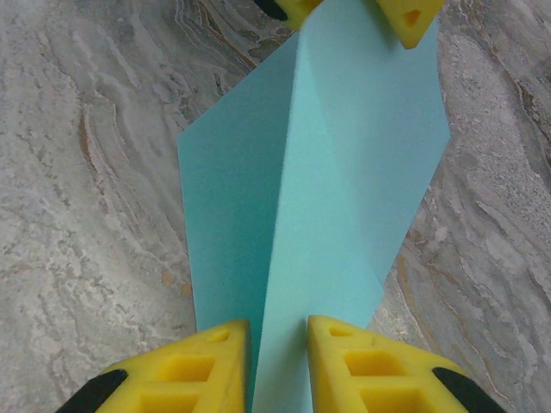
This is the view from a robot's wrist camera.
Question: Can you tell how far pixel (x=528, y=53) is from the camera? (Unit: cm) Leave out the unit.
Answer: 24.2

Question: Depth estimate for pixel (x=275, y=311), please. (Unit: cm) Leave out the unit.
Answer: 8.2

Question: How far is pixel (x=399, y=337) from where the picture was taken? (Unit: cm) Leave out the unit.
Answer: 12.7

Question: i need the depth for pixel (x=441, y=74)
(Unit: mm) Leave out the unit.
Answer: 198

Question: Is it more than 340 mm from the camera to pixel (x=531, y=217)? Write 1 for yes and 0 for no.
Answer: 0

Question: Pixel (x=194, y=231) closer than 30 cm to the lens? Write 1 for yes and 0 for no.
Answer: 1

